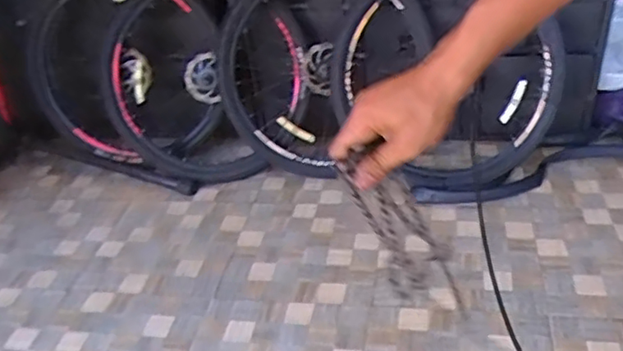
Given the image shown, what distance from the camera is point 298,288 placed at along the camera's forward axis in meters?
1.473

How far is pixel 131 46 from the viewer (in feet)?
6.122

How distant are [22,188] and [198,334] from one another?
97.0cm

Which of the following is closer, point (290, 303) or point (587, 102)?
point (290, 303)

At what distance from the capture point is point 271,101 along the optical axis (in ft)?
6.004

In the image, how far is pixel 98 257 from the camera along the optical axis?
1.649 meters

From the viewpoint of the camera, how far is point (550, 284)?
1368 mm

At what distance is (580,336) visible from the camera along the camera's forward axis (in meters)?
1.226

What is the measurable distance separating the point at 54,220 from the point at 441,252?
1515 mm

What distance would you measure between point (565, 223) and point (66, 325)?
1.289 m

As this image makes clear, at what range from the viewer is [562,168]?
170.6cm

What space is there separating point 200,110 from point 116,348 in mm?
841

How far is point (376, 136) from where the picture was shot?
533 millimetres

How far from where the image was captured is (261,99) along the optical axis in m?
1.826

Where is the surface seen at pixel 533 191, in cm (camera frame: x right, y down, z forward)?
(62.5, 4.4, 165.1)

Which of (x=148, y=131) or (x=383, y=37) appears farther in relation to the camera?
(x=148, y=131)

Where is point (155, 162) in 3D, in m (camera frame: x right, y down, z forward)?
(-0.509, -0.041, 1.956)

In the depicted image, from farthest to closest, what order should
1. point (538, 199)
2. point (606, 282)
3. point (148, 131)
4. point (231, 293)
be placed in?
point (148, 131), point (538, 199), point (231, 293), point (606, 282)

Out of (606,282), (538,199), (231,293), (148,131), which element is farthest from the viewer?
(148,131)

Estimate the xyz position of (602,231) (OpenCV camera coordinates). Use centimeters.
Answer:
(75.7, 14.6, 152.2)

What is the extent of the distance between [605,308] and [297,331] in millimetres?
684

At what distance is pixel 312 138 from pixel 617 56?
0.997 meters
